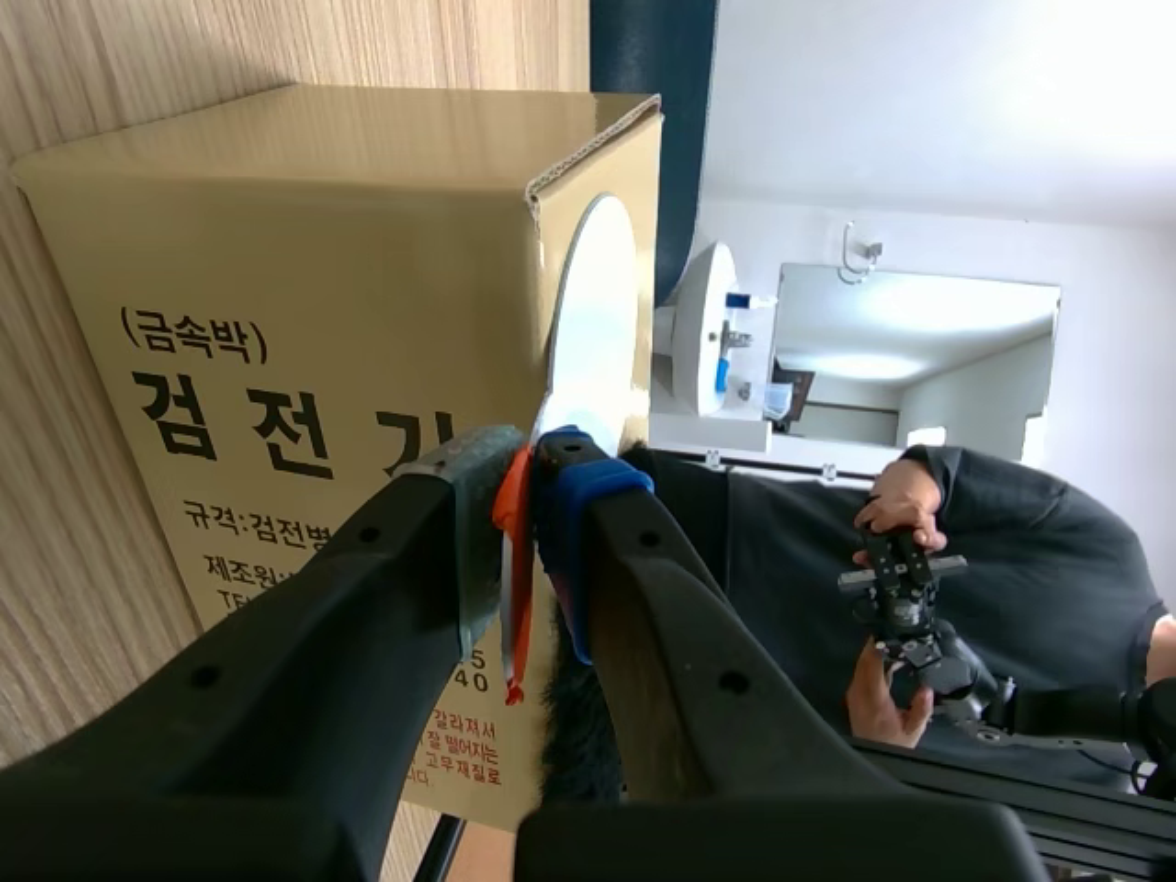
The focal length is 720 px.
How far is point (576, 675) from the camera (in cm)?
15.3
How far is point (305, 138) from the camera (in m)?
0.140
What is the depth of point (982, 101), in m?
1.784
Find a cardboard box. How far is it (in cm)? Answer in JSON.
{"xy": [313, 271], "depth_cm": 12.0}
